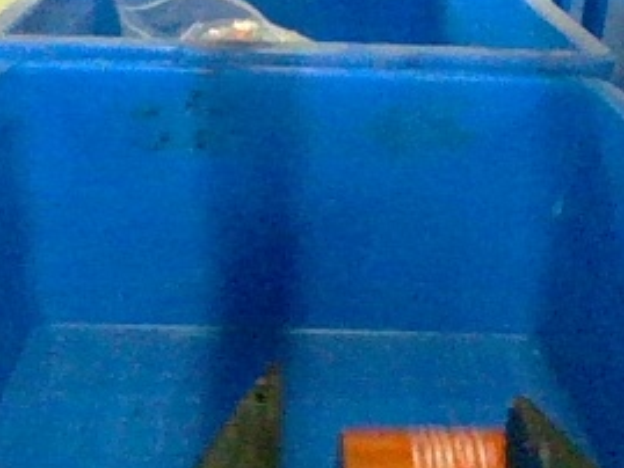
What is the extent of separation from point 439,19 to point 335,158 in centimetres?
46.1

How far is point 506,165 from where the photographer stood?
50.4 centimetres

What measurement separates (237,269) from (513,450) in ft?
1.400

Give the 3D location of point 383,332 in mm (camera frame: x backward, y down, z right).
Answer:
(-537, 56, 40)

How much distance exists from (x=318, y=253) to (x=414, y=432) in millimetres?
132

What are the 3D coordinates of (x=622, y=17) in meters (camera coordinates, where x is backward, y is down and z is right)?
(-0.762, -0.176, 0.251)

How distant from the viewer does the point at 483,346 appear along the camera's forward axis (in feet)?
1.750

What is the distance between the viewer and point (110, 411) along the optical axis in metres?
0.462

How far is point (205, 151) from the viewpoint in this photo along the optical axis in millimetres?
489

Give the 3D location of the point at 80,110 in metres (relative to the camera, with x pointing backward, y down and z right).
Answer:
(-0.474, -0.064, -0.119)

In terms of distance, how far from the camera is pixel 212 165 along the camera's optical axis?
0.493 m

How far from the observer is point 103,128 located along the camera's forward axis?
47.8 centimetres

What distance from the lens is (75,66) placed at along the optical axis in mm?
468

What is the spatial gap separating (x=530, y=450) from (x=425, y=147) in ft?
1.362

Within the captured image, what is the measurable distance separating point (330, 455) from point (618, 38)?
489mm

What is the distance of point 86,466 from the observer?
1.406ft

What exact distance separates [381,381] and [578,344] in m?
0.102

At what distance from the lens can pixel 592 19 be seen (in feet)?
2.695
